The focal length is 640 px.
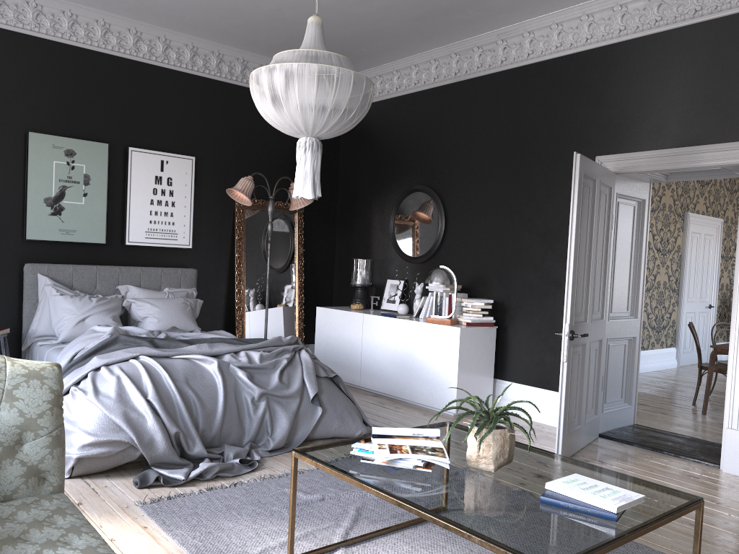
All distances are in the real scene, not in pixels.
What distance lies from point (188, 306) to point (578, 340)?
398 cm

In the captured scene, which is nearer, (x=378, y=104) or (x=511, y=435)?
(x=511, y=435)

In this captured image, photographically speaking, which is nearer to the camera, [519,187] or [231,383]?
[231,383]

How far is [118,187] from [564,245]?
467cm

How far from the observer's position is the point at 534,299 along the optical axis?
6.31 m

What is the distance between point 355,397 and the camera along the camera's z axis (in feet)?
22.7

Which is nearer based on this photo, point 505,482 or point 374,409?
point 505,482

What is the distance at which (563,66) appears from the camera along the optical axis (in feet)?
19.9

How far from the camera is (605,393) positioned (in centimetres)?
594

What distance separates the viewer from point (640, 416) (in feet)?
22.0

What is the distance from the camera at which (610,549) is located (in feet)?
7.15

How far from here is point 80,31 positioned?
648 cm

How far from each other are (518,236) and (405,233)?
1.63 m

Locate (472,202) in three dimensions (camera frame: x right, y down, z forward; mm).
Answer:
(1114, -947, 6929)

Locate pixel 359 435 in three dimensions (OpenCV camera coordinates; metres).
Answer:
(-0.09, 1.21, 5.31)

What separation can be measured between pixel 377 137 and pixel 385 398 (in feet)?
11.0

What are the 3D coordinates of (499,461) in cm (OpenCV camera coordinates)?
(58, 76, 285)

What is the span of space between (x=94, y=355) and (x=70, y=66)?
11.0 ft

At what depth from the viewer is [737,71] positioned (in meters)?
4.91

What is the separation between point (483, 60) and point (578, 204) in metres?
2.67

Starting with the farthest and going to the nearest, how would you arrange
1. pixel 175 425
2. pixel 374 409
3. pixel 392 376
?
pixel 392 376 → pixel 374 409 → pixel 175 425

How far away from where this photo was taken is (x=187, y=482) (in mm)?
4109

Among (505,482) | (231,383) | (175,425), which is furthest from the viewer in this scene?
(231,383)
